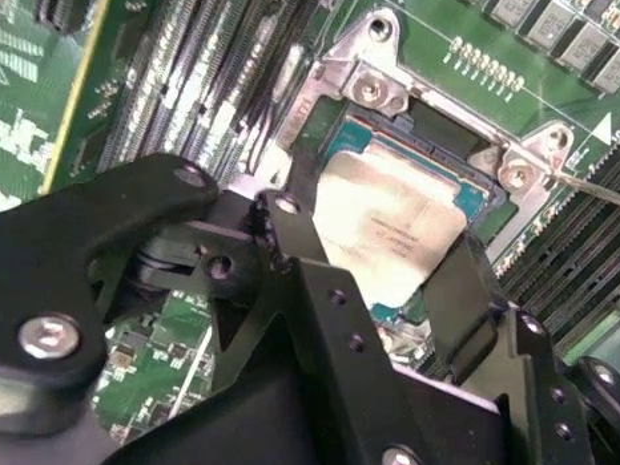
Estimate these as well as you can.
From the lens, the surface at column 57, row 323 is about six centimetres away.
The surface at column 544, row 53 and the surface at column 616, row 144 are three centimetres apart.
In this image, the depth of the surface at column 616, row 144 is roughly fourteen centimetres.
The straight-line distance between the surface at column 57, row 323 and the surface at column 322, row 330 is three centimetres.
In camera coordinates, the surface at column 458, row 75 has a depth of thirteen centimetres.
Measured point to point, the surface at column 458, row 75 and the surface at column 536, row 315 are eight centimetres apart.
